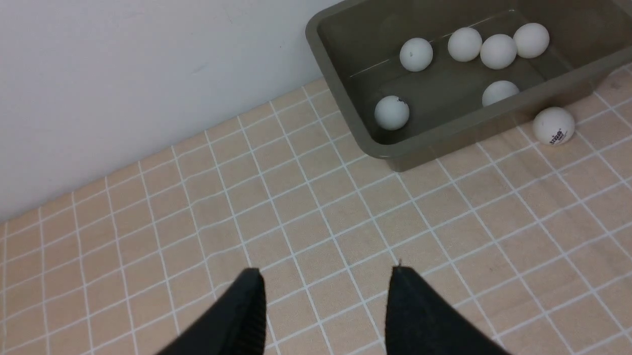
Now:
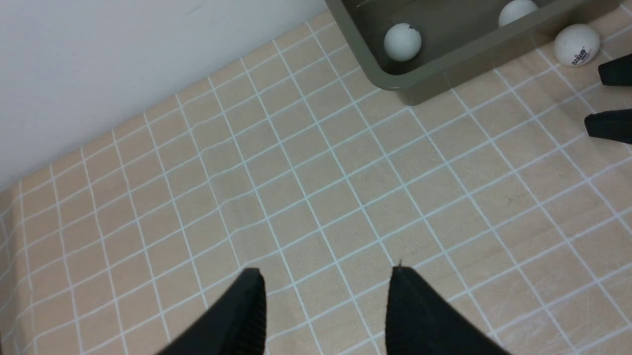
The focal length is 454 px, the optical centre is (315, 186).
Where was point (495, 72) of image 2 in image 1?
[478, 146]
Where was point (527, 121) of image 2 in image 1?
[507, 194]
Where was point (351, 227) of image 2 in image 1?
[335, 288]
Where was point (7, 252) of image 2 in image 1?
out of view
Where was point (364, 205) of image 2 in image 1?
[350, 266]
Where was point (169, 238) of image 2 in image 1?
[153, 289]
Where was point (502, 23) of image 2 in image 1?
[486, 103]
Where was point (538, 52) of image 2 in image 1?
[519, 129]
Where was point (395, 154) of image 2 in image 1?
[382, 217]
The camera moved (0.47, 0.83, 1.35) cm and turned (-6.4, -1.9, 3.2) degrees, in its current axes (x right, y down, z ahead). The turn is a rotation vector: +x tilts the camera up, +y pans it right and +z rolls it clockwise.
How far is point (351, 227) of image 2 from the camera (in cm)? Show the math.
In image 1: (335, 288)
Lens distortion: small
Without the rotation = (335, 288) rotated by (6.4, 1.9, -3.2) degrees = (354, 234)
Parallax in y = 234 - 227 = 7 px, too small to triangulate
Depth by eye: about 46.0 cm
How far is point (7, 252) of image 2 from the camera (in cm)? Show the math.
In image 1: out of view, so can't triangulate
Depth by eye: about 56.8 cm
